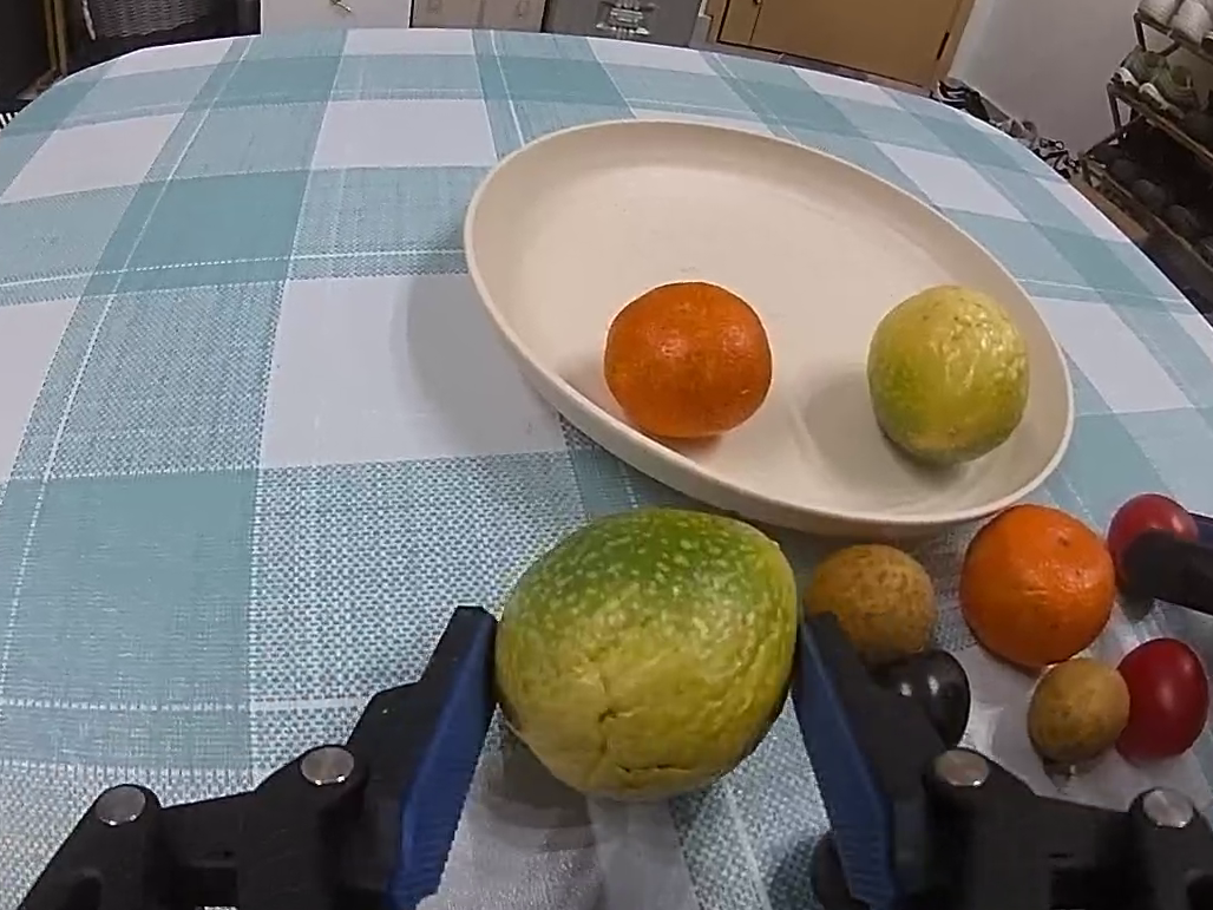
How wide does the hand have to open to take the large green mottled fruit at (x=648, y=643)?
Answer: ~5 centimeters
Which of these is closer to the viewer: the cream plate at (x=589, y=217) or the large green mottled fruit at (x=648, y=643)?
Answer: the large green mottled fruit
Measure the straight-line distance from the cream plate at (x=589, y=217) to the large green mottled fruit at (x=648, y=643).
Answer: ~18 centimeters
